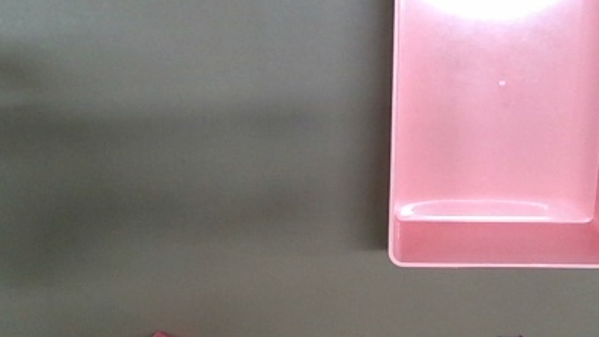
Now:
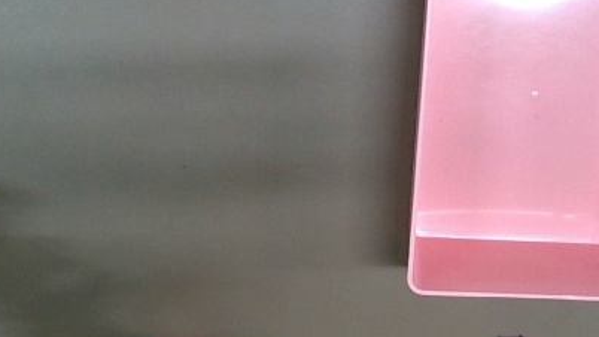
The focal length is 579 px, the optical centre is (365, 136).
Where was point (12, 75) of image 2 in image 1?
[27, 81]
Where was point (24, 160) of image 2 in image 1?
[37, 159]
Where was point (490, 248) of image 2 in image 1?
[468, 228]
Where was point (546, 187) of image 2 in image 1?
[517, 170]
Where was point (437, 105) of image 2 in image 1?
[413, 96]
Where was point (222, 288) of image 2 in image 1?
[221, 275]
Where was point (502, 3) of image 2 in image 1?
[468, 2]
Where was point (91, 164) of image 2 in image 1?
[98, 161]
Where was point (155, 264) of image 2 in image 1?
[158, 254]
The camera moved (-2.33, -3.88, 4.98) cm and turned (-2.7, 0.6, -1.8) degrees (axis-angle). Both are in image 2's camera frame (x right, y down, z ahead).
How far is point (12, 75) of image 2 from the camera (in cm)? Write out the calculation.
Match in image 1: (27, 81)
Lens distortion: small
Corrected for the turn = (27, 81) rotated by (2.7, -0.6, 1.8) degrees = (19, 42)
Parallax in y = 42 - 75 = -33 px
Pixels from centre = 42 - 136 = -94 px
Depth = (focal length * move down - pixels from centre * move ahead) / parallax = (579 * (-3.88) - (-94) * 4.98) / (-33) = (-2246.52 - (-468.12)) / (-33) = -1778.4 / (-33) = 53.9 cm
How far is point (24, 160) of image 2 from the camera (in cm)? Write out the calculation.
Match in image 1: (37, 159)
Lens distortion: small
Corrected for the turn = (37, 159) rotated by (2.7, -0.6, 1.8) degrees = (29, 121)
Parallax in y = 121 - 160 = -39 px
Pixels from centre = 121 - 136 = -15 px
Depth = (focal length * move down - pixels from centre * move ahead) / parallax = (579 * (-3.88) - (-15) * 4.98) / (-39) = (-2246.52 - (-74.7)) / (-39) = -2171.82 / (-39) = 55.7 cm
